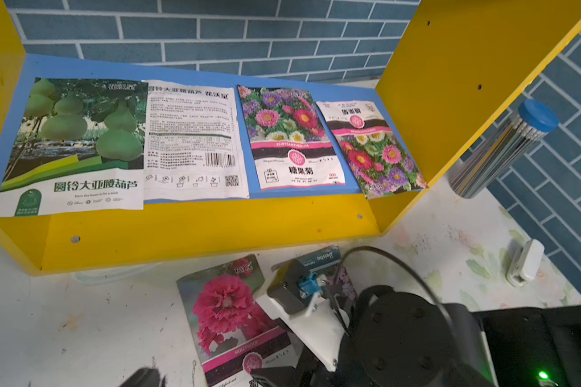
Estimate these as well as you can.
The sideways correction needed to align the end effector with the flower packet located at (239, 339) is 0.080 m left.
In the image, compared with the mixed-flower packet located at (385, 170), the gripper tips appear lower.
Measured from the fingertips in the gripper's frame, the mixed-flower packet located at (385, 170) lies 0.116 m right, 0.068 m down and 0.329 m forward.
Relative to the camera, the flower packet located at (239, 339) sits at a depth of 0.382 m.
